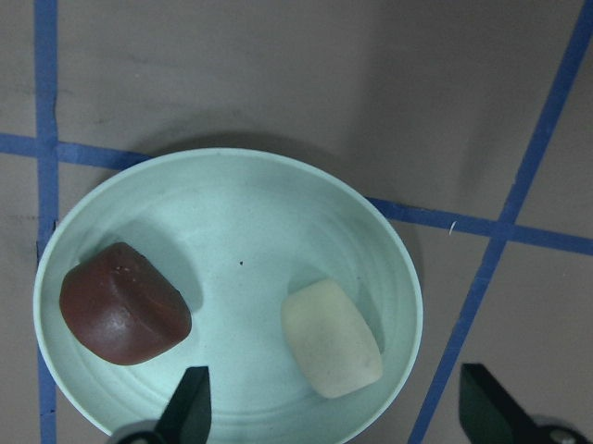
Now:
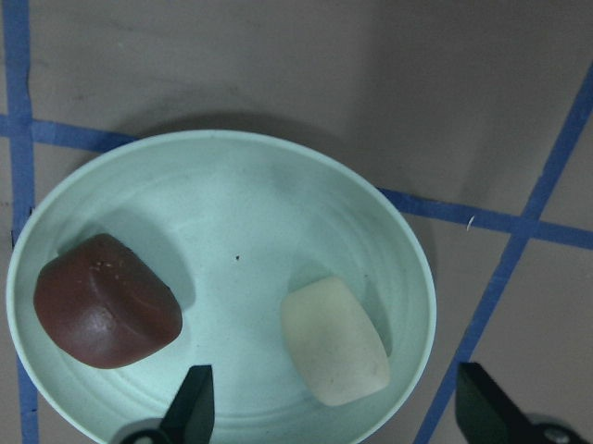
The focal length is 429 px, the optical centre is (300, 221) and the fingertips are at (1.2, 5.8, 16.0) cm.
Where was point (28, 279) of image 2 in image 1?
[52, 285]
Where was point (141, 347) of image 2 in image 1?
[155, 345]
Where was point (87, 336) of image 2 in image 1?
[108, 333]
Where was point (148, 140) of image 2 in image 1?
[161, 158]
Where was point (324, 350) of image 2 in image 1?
[320, 345]
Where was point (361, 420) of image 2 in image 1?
[359, 413]
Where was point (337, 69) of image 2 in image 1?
[332, 91]
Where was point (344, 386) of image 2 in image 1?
[340, 377]
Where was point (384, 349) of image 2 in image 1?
[376, 345]
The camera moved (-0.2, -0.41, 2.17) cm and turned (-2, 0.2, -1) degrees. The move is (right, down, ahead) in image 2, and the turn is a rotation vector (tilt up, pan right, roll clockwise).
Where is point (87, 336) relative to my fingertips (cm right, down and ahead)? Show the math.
In image 1: (108, 333)
Lens distortion: small
Without the rotation = (108, 333) rotated by (2, -0.2, 1) degrees = (106, 314)
Disparity in y = 314 - 336 = -22 px
Pixels from centre = 314 - 221 = 93 px
Depth = (focal length * move down - pixels from centre * move ahead) / disparity = (429 * (-0.41) - 93 * 2.17) / (-22) = (-175.89 - 201.81) / (-22) = -377.7 / (-22) = 17.2 cm
Right of the camera = (x - centre x) * depth / focal length = (87 - 300) * 17.2 / 429 = -8.5 cm
Down from the camera = (y - centre y) * depth / focal length = (336 - 221) * 17.2 / 429 = 4.6 cm
From the fingertips = (right, down, depth) - fingertips = (-8.5, 4.6, 17.2) - (1.2, 5.8, 16.0) = (-9.7, -1.2, 1.2) cm
Would the fingertips close on that exact spot? no
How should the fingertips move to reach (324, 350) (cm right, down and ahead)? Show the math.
In image 1: (320, 345)
Lens distortion: small
Without the rotation = (320, 345) rotated by (2, -0.2, 1) degrees = (316, 329)
Disparity in y = 329 - 350 = -21 px
Pixels from centre = 329 - 221 = 108 px
Depth = (focal length * move down - pixels from centre * move ahead) / disparity = (429 * (-0.41) - 108 * 2.17) / (-21) = (-175.89 - 234.36) / (-21) = -410.25 / (-21) = 19.5 cm
Right of the camera = (x - centre x) * depth / focal length = (324 - 300) * 19.5 / 429 = 1.1 cm
Down from the camera = (y - centre y) * depth / focal length = (350 - 221) * 19.5 / 429 = 5.9 cm
From the fingertips = (right, down, depth) - fingertips = (1.1, 5.9, 19.5) - (1.2, 5.8, 16.0) = (-0.1, 0.1, 3.5) cm
Would the fingertips close on that exact spot? no
